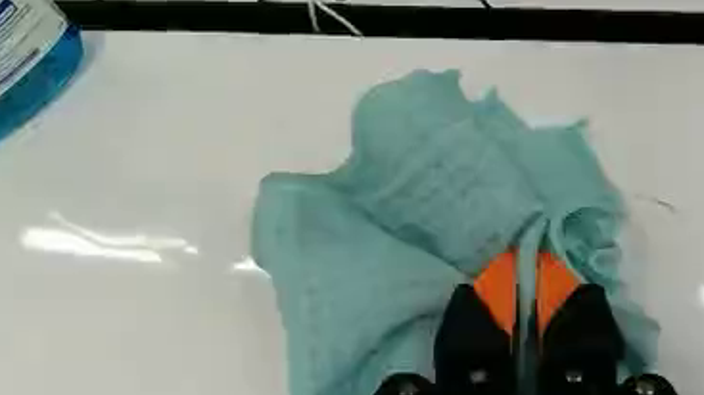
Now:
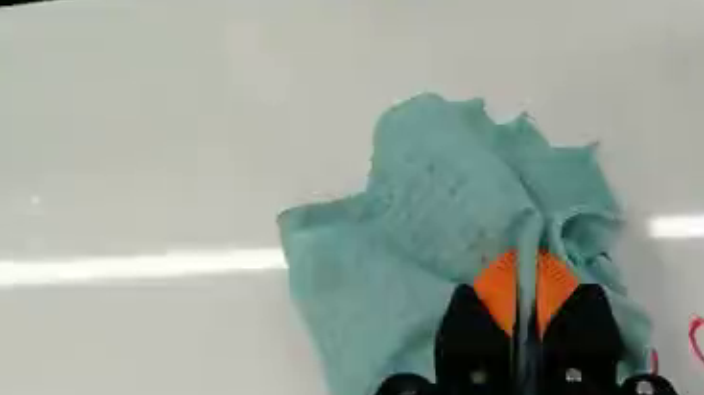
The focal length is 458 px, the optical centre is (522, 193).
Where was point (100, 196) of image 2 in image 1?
[262, 305]
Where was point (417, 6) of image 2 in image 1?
[647, 99]
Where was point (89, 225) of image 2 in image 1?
[245, 345]
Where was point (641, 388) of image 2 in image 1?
on the gripper
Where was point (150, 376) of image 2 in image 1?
out of view
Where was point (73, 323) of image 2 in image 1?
out of view
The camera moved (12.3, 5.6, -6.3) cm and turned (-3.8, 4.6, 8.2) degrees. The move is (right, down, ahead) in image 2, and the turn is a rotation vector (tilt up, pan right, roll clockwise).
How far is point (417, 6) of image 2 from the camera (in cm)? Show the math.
Match in image 1: (647, 99)
Lens distortion: small
Without the rotation = (647, 99) rotated by (3.8, -4.6, -8.2) degrees = (593, 54)
Parallax in x = 593 - 417 = 176 px
Pixels from centre = 593 - 522 = 71 px
Depth = (focal length · move right - pixels from centre · move ahead) / parallax = (458 · 12.3 - 71 · (-6.3)) / 176 = (5633.4 - (-447.3)) / 176 = 6080.7 / 176 = 34.5 cm
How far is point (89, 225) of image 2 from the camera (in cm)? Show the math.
Match in image 1: (245, 345)
Lens distortion: too large to triangulate
Estimated depth ≈ 26.5 cm
